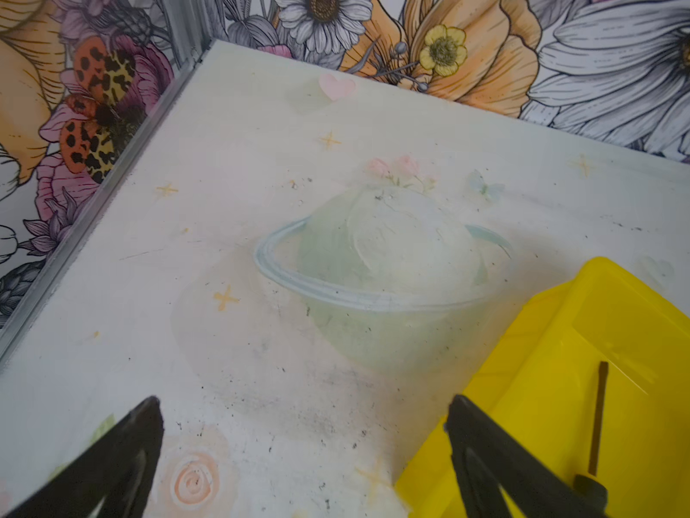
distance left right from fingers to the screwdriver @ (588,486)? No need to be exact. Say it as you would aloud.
twenty-one centimetres to the right
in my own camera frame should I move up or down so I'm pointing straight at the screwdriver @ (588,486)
down
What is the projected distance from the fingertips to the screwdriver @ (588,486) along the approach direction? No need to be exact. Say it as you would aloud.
six centimetres
